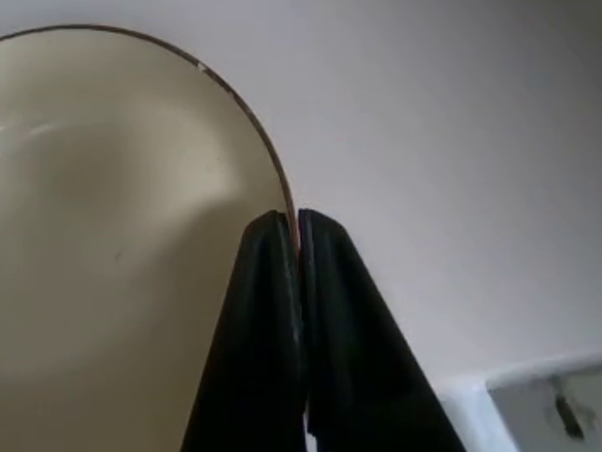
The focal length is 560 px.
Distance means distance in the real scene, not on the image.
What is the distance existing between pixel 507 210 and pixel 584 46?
5.9cm

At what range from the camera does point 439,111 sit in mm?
174

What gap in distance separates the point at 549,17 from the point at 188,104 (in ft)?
0.383

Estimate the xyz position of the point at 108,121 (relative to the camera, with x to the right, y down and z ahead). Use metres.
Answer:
(-0.056, -0.030, 0.158)

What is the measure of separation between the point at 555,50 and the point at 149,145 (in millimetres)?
126

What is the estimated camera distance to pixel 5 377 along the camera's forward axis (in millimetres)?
149

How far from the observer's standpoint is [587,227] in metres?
0.162

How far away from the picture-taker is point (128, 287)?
0.153m

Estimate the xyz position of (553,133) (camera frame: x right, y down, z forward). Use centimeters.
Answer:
(7.3, -2.7, 17.1)

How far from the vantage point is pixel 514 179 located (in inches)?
6.55

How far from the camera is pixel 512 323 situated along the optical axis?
15.4cm

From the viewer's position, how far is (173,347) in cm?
14.9

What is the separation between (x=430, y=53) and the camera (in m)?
0.180

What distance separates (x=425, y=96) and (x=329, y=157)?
3.5 centimetres

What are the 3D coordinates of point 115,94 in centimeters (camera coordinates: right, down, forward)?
(-5.3, -3.7, 15.6)

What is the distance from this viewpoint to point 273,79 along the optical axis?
0.177m

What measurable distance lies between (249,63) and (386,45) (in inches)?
1.71
